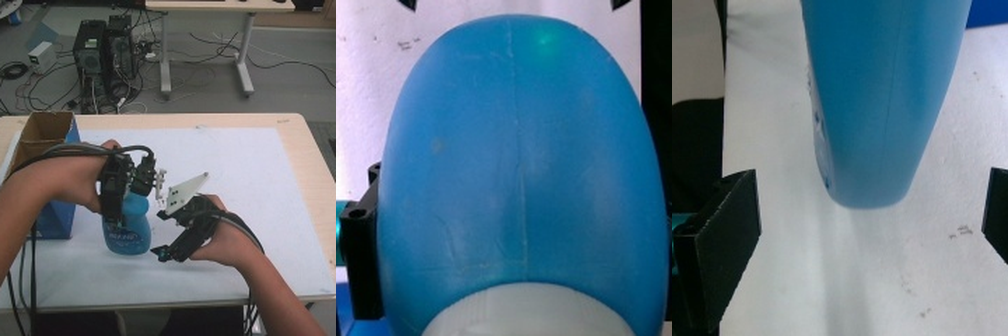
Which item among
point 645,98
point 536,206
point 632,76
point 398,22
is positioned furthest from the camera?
point 645,98

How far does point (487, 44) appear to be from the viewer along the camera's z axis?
0.256 feet

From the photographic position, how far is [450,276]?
2.50 inches

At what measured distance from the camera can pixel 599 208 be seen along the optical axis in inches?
2.70

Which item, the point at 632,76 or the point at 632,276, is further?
the point at 632,76

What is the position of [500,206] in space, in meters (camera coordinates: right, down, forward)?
(-0.001, 0.007, 0.066)

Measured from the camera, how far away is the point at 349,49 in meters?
0.243

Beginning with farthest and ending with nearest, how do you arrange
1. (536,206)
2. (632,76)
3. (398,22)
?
(632,76) → (398,22) → (536,206)

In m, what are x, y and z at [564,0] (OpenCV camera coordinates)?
(0.039, -0.112, 0.242)

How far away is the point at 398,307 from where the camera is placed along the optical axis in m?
0.068

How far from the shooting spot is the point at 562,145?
7.0cm

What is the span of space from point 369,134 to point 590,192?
23.0 centimetres

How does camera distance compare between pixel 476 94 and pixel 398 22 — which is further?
pixel 398 22

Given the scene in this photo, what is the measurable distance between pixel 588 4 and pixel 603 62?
187 millimetres

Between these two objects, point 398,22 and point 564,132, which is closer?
point 564,132

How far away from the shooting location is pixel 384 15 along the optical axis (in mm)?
237

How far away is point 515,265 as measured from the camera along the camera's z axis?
64 mm

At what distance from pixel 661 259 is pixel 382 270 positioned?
5.7 centimetres

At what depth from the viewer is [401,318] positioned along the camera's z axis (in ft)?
0.222

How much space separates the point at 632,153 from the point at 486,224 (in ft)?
0.110

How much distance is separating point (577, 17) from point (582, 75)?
7.53 inches

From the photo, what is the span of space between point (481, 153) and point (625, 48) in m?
0.221

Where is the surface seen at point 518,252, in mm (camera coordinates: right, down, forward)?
(3, 15, 64)
